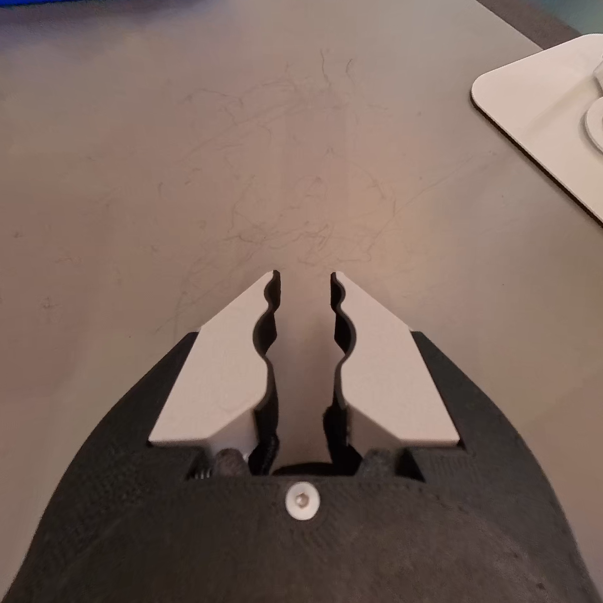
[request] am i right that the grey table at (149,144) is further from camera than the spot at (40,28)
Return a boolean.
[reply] False
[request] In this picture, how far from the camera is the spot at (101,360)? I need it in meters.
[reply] Approx. 0.17m
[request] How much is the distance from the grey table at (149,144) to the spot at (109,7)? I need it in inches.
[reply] Approx. 8in
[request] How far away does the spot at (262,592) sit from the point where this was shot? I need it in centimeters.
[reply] Approx. 4cm
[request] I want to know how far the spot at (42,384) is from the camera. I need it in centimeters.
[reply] Approx. 17cm
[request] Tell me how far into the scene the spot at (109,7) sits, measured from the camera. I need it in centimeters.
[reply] Approx. 30cm
